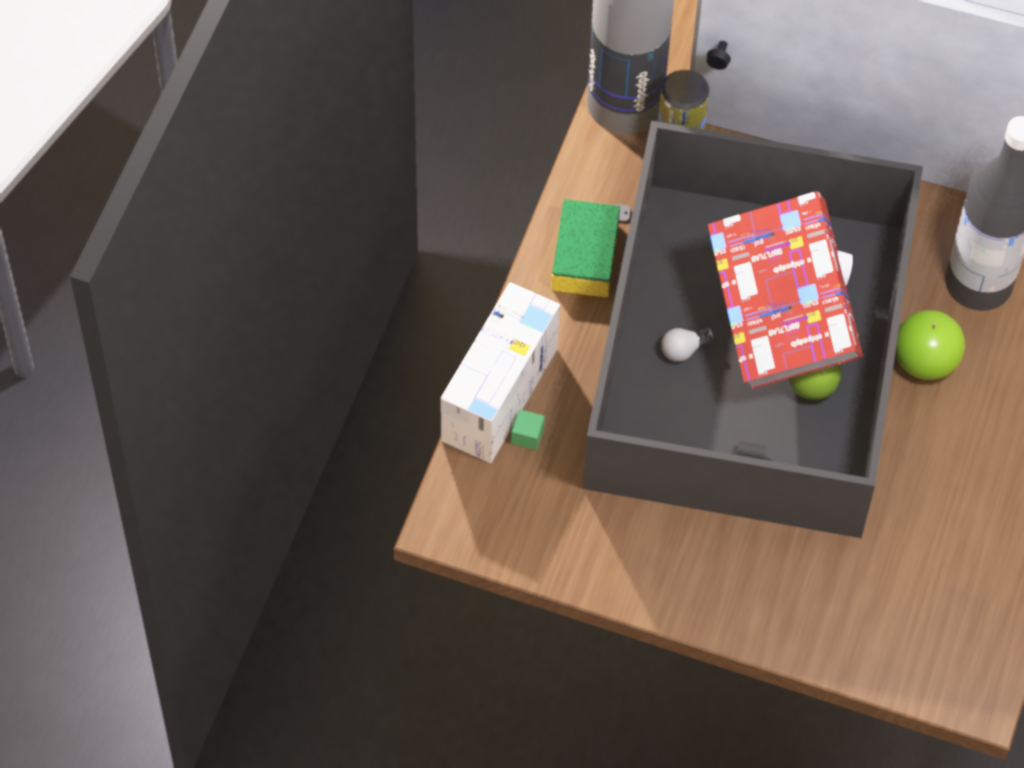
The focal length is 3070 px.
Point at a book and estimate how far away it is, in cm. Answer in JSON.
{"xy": [785, 290], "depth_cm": 325.0}
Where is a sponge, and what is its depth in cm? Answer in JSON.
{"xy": [585, 248], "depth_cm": 337.9}
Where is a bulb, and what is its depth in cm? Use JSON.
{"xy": [684, 343], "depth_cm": 332.4}
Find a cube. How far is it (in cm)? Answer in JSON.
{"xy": [528, 429], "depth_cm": 327.7}
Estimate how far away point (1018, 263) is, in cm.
333.1
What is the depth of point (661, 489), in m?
3.243
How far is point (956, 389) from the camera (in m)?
3.343
